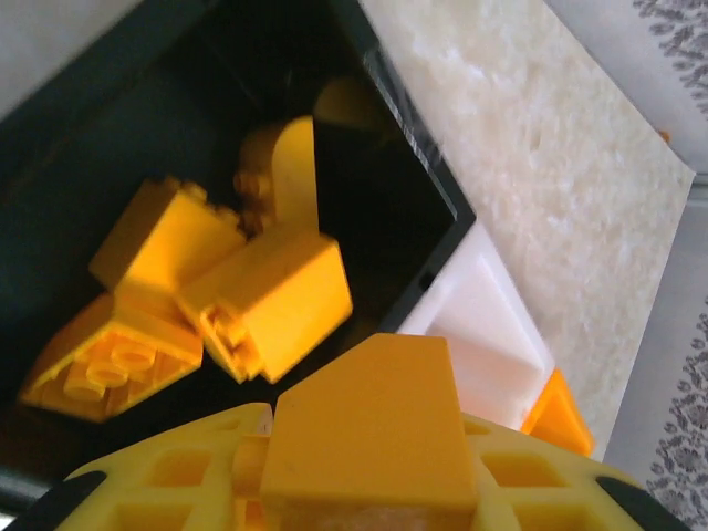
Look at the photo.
Q: Distance of the black container at column 419, row 189 relative to the orange-yellow lego at column 371, row 430? Answer in meters. Answer in JSON.
A: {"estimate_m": 0.114}
Q: Where along the depth axis is the black container at column 419, row 189, counting from the camera? Answer in meters. Answer in JSON.
A: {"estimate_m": 0.161}
Q: Taking the orange-yellow lego at column 371, row 430 as the closer one, how much farther is the point at column 624, row 320? Answer in meters. Answer in JSON.
A: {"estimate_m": 0.446}
Q: Straight-line distance, the point at column 624, row 320 to the point at column 594, row 354? Answer in meters. Answer in JSON.
A: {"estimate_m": 0.073}
Q: Please determine how far apart the point at column 151, row 89 and the point at column 644, row 75 are. Answer in meters. Answer in JSON.
A: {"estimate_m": 0.394}
Q: From this vantage point, how far off is the point at column 151, row 89? Answer in meters. Answer in JSON.
A: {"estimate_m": 0.160}
Q: Identify the one closer to the camera: the point at column 669, row 252 or the point at column 594, row 354. Answer in JSON.
A: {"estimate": "point at column 594, row 354"}
Q: Distance from the point at column 153, row 273 to the point at column 416, row 309? Answer in meters. Answer in JSON.
A: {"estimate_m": 0.092}
